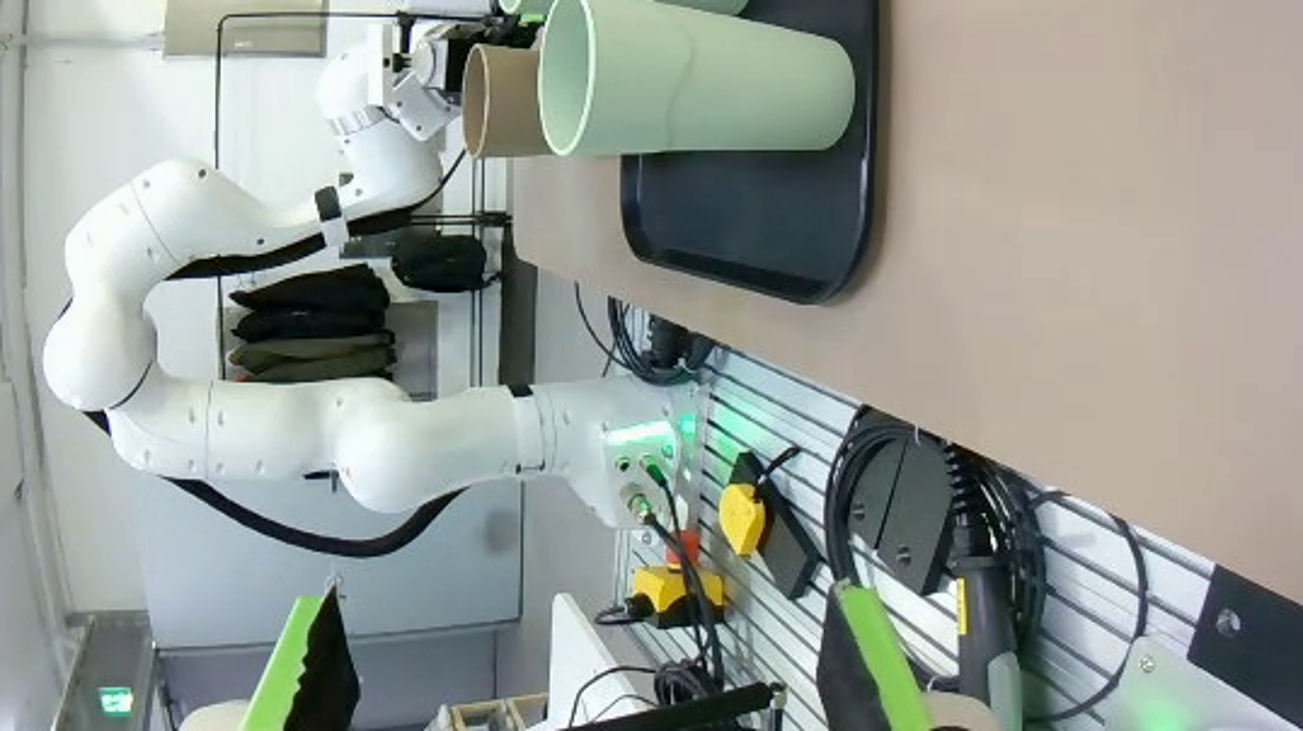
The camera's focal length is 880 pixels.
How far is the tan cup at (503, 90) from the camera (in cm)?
63.8
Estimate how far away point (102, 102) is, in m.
3.79
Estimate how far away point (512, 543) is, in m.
4.47
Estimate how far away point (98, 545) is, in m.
4.22
